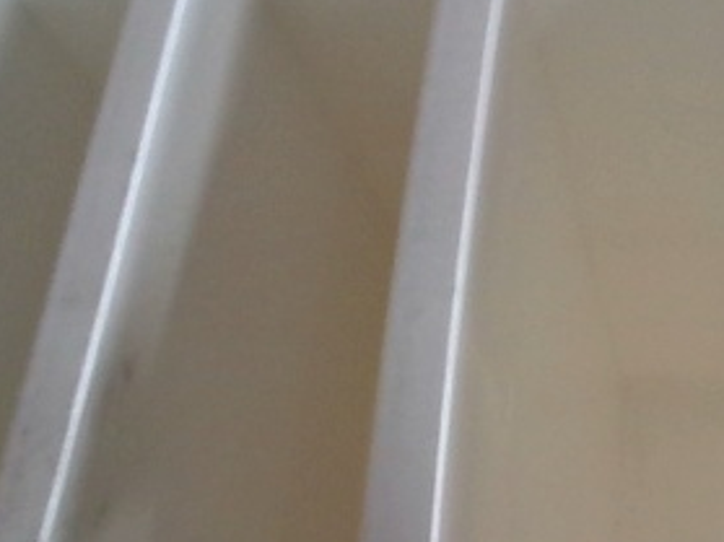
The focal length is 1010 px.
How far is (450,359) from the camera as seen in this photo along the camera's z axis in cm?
16.0

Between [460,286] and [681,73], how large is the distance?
10.5 centimetres

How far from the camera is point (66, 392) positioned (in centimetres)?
17.5

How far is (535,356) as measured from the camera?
22.5 cm

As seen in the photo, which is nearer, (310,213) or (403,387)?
(403,387)

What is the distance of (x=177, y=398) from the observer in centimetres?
19.7

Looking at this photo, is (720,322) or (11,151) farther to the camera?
(720,322)

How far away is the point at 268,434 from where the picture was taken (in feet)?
0.716

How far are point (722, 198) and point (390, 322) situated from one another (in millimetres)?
145

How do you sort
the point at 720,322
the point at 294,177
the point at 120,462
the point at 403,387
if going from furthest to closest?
the point at 720,322
the point at 294,177
the point at 120,462
the point at 403,387

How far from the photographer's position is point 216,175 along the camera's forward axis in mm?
215

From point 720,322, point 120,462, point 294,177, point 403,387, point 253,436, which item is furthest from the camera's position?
point 720,322

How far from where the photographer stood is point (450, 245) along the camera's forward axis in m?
0.169

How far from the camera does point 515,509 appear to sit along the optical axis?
20.5cm

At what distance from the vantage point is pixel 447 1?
7.59 inches

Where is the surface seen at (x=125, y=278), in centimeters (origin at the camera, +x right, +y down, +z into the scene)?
(-4.3, 0.2, 18.8)

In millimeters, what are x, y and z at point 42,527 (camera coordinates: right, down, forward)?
(-51, 42, 165)

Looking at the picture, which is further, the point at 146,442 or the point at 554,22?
the point at 554,22

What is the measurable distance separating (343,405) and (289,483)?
0.092 feet

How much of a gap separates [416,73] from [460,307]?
0.099 metres

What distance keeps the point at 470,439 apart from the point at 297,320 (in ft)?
0.236

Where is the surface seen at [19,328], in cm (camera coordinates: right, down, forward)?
(-8.0, 1.4, 24.4)

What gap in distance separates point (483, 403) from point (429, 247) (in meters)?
0.031
